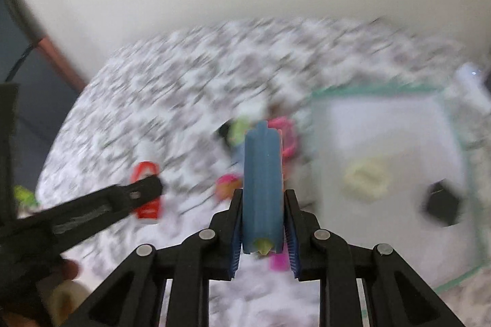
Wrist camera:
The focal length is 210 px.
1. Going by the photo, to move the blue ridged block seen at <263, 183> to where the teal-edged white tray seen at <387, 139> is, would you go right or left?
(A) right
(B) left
A
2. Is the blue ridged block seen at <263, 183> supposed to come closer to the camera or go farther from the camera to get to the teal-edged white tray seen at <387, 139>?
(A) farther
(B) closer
A
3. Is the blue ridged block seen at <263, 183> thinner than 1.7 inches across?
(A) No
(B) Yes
B
